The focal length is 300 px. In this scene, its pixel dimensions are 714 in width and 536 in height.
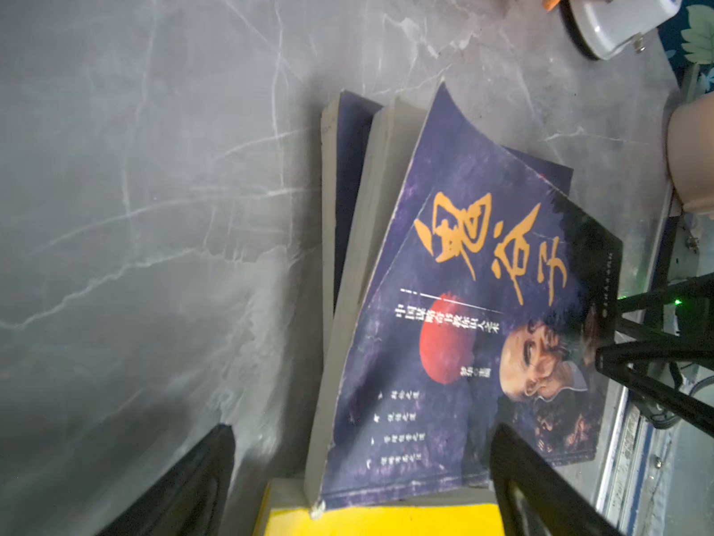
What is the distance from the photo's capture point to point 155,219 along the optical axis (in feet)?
0.345

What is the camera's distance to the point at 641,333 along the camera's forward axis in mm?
219

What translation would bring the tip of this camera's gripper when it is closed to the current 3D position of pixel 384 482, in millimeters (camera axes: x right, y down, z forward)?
(10, 30, 27)

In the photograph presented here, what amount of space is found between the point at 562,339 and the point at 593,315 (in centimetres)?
3.7

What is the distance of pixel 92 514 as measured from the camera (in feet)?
0.313

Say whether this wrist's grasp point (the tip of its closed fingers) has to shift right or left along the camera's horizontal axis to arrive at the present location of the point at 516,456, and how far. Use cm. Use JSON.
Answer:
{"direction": "right", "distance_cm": 4.1}

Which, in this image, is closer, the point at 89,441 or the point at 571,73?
the point at 89,441

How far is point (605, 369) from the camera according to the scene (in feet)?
0.596

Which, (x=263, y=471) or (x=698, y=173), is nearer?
(x=263, y=471)

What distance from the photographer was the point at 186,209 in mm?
110

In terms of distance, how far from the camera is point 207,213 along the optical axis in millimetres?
113

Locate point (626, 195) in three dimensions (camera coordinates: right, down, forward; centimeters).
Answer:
(25.6, -6.4, 27.7)

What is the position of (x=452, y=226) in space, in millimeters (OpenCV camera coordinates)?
(41, -17, 126)

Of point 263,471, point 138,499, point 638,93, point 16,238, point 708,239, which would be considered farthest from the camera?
point 708,239

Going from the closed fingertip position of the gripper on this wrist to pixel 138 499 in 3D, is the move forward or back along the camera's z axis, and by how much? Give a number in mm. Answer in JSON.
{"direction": "back", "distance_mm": 28}

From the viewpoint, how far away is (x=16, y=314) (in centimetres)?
8.9

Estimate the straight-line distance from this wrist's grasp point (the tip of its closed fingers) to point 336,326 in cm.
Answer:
4.1

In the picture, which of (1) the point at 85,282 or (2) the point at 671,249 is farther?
(2) the point at 671,249

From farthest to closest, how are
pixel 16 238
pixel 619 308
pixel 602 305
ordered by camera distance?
pixel 619 308
pixel 602 305
pixel 16 238

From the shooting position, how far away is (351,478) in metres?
0.113

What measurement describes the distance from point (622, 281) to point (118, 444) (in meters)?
0.368

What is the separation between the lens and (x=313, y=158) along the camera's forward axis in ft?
0.437

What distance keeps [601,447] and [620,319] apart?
0.108 metres

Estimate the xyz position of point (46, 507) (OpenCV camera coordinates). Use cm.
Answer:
(-9.3, 6.7, 9.1)

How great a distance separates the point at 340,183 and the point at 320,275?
3.8 centimetres

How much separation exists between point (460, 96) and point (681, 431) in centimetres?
41.1

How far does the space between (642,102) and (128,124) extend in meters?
0.433
